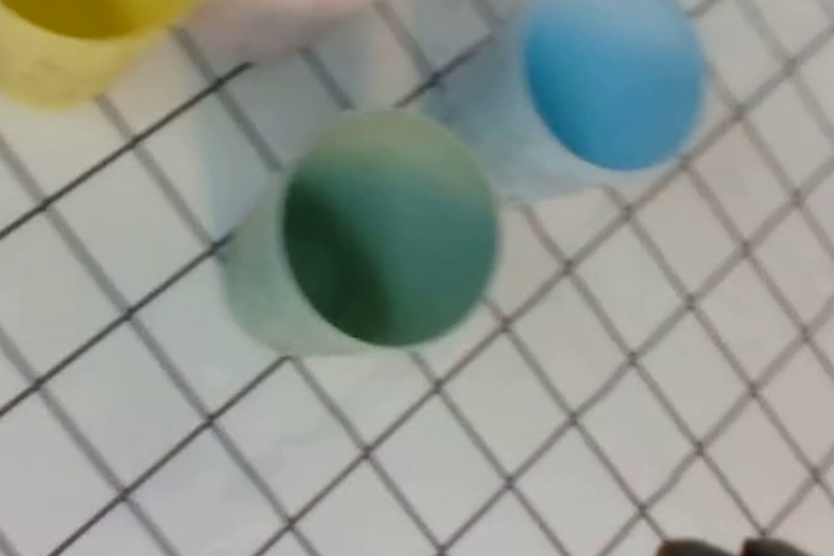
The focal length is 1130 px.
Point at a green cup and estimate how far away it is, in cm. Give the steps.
Position in the image: (370, 250)
Edge pixels: (279, 349), (468, 148)
Apparent span = sqrt((468 - 279)^2 + (349 - 148)^2) = 276 px
Physical span ≈ 9.1 cm
Distance from the camera = focal length * physical span / apparent span = 1130 * 9.1 / 276 = 37.3 cm
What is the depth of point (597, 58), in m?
0.421
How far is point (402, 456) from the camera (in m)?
0.427
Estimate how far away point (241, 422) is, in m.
0.407
